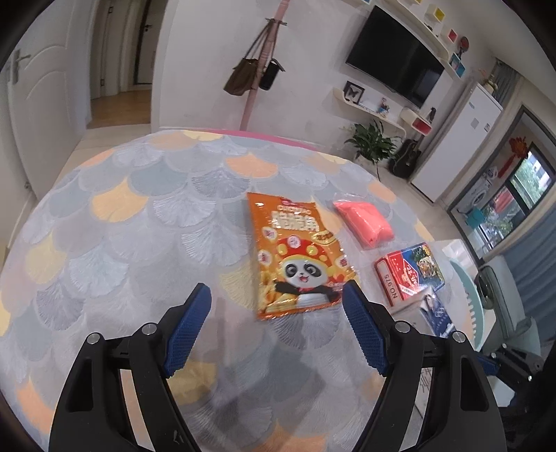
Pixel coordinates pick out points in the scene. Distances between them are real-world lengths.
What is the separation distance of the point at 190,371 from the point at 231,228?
4.72 inches

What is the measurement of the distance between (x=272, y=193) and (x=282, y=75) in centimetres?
152.4

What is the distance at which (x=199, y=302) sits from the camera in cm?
9.7

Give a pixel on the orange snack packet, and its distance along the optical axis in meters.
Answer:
[299,257], 0.174 meters

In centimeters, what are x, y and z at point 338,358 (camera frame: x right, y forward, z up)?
(4.7, 14.0, -9.9)

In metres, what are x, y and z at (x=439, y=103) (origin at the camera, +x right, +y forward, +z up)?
(1.851, 1.596, 1.463)

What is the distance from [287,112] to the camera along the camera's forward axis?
1.546 metres

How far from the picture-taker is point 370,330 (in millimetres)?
77

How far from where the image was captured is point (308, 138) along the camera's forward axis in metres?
1.800

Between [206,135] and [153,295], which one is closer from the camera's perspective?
[153,295]

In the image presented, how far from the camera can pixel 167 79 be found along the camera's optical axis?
106.9 cm

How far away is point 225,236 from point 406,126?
2.490 meters

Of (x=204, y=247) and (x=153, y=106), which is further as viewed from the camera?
(x=153, y=106)

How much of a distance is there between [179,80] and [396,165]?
237.2 centimetres

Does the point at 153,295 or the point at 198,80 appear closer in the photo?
the point at 153,295

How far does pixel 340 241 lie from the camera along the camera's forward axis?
0.211 meters

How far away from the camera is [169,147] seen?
0.708 feet

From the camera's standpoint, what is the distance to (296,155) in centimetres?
28.1
